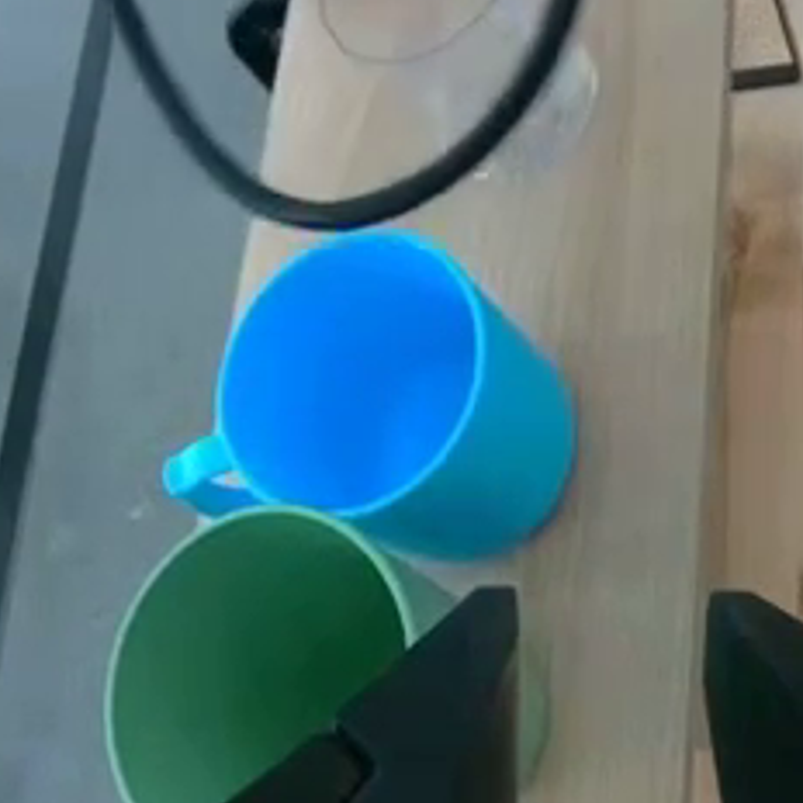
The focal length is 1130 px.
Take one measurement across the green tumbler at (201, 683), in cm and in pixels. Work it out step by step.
Actual span ~ 8.2 cm
Opposite edges: (113, 767), (357, 537)
Apparent span = sqrt((357 - 113)**2 + (767 - 537)**2) = 335 px
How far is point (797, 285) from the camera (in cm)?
56.7
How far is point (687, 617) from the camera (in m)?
0.387
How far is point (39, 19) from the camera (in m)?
2.222
